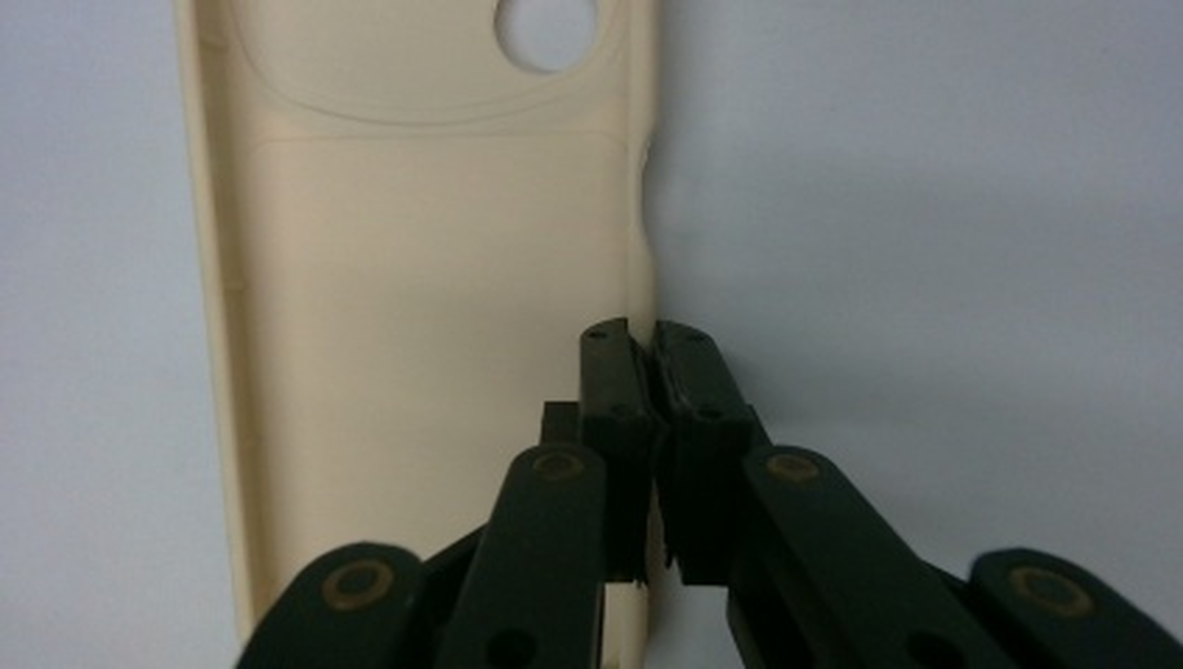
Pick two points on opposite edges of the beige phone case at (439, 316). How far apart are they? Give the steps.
True span ≈ 7.8 cm
Edge pixels: (210, 316), (651, 316)
Apparent span = 651 - 210 = 441 px
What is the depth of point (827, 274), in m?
0.104
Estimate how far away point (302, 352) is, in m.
0.110
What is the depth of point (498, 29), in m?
0.093
